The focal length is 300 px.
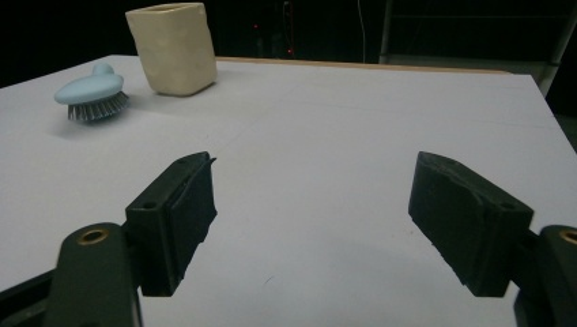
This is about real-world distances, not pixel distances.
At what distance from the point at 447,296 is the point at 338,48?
5.392ft

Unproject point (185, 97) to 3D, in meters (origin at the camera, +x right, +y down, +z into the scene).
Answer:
(-0.140, -0.090, 0.405)

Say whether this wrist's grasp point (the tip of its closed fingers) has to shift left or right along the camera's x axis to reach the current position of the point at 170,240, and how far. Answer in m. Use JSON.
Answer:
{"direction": "left", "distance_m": 0.036}

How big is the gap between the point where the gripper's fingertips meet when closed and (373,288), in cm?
7.7

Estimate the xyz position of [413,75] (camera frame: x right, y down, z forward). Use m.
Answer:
(0.174, -0.122, 0.410)

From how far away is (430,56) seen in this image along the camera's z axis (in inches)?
59.17

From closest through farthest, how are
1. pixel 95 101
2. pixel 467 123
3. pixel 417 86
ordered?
1. pixel 467 123
2. pixel 95 101
3. pixel 417 86

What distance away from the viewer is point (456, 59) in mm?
1454

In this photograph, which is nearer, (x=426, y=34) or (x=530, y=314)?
(x=530, y=314)

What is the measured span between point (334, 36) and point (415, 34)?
0.412m

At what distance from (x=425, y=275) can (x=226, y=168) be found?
0.167m

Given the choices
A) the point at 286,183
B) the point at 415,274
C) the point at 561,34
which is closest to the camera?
the point at 415,274

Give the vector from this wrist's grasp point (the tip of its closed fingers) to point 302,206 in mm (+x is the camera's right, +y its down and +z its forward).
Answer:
(1, 23, 93)

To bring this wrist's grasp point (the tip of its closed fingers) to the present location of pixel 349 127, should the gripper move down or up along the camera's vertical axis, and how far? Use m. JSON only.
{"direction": "up", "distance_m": 0.043}

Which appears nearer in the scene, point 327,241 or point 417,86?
point 327,241

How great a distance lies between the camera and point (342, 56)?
1638 millimetres

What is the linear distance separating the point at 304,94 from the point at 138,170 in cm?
21.9

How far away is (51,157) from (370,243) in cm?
31.0

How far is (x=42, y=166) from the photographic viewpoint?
27.5 cm

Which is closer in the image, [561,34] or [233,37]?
[561,34]

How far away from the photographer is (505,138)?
0.854ft

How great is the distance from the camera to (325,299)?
148 millimetres

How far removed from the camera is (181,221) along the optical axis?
0.074 metres

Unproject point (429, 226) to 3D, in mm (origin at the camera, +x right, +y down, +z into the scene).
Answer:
(43, 19, 90)

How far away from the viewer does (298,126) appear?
12.09 inches

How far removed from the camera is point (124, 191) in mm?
234

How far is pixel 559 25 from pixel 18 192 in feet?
5.696
